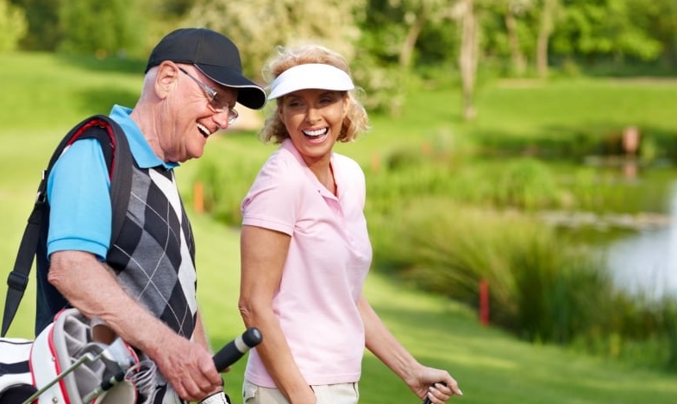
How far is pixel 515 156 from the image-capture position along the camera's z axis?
33197 mm

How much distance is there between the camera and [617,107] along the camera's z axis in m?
41.9

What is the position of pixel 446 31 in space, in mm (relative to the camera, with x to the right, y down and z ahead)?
(4888, -7723, 51004)

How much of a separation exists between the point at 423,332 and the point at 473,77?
110 feet

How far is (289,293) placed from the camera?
2.97 m

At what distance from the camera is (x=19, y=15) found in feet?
203

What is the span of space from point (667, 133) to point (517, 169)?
15.3 metres

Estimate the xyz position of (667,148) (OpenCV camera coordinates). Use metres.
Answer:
(9.88, -1.59, 33.81)

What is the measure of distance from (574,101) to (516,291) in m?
32.4

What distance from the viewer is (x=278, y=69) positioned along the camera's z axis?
10.3 ft

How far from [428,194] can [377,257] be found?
3.95 m

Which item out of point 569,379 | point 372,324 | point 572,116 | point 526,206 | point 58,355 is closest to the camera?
point 58,355

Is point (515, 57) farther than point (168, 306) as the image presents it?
Yes

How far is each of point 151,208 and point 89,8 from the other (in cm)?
5724

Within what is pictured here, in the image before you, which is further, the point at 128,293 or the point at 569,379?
the point at 569,379

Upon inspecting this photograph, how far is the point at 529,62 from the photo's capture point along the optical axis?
2678 inches

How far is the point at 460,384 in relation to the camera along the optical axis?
24.8ft

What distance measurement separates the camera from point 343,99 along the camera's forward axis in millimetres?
3175

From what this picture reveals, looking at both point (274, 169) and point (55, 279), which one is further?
point (274, 169)

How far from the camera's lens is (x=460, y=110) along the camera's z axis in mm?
41111

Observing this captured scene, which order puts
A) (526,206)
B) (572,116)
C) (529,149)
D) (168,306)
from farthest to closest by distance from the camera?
1. (572,116)
2. (529,149)
3. (526,206)
4. (168,306)

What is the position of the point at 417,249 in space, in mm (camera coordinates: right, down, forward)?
(958, 578, 13613)

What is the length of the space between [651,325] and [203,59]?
8.84 meters
